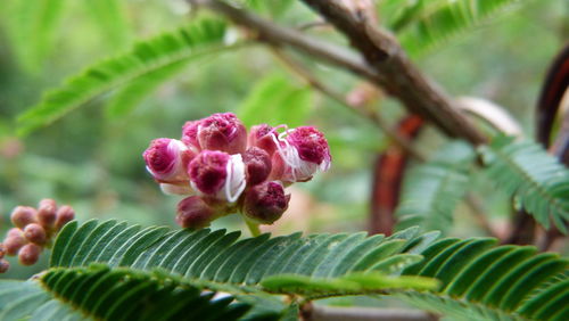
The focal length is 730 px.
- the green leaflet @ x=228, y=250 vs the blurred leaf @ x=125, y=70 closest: the green leaflet
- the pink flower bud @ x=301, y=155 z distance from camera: 8cm
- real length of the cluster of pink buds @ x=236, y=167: 2cm
